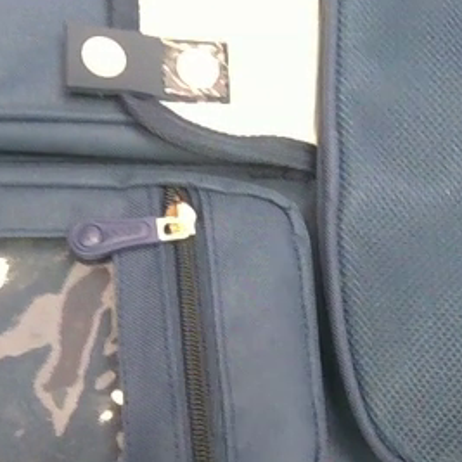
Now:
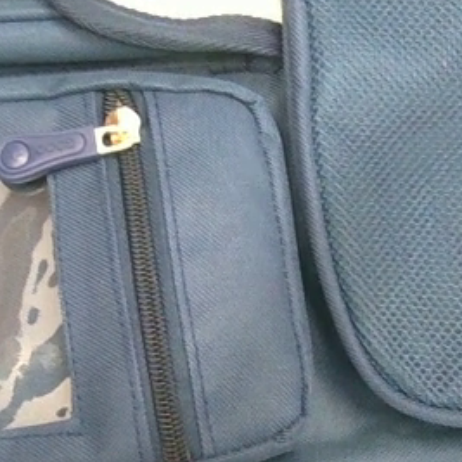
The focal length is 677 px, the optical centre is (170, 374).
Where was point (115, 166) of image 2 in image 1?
[171, 252]
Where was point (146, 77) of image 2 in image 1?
[200, 178]
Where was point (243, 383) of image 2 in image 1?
[268, 441]
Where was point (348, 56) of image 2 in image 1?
[371, 177]
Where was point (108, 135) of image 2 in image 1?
[168, 225]
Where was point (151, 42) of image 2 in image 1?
[208, 150]
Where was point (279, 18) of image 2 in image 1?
[314, 141]
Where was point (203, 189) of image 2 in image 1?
[244, 276]
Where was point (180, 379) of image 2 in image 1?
[217, 434]
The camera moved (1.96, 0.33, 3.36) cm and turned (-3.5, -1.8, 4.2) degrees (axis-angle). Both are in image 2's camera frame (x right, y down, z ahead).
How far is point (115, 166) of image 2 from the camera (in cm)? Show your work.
Same point in image 1: (171, 252)
Lens distortion: small
Corrected for the turn = (171, 252) rotated by (3.5, 1.8, -4.2) degrees = (182, 208)
Parallax in x = 182 − 115 = 67 px
Pixels from centre = 182 − 170 = 12 px
Depth = (focal length × move right − pixels from centre × move ahead) / parallax = (677 × 1.96 − 12 × 3.36) / 67 = (1326.92 − 40.32) / 67 = 1286.6 / 67 = 19.2 cm
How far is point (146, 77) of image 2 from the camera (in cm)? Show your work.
Same point in image 1: (200, 178)
Lens distortion: small
Corrected for the turn = (200, 178) rotated by (3.5, 1.8, -4.2) degrees = (206, 129)
Parallax in x = 206 − 146 = 60 px
Pixels from centre = 206 − 170 = 36 px
Depth = (focal length × move right − pixels from centre × move ahead) / parallax = (677 × 1.96 − 36 × 3.36) / 60 = (1326.92 − 120.96) / 60 = 1205.96 / 60 = 20.1 cm
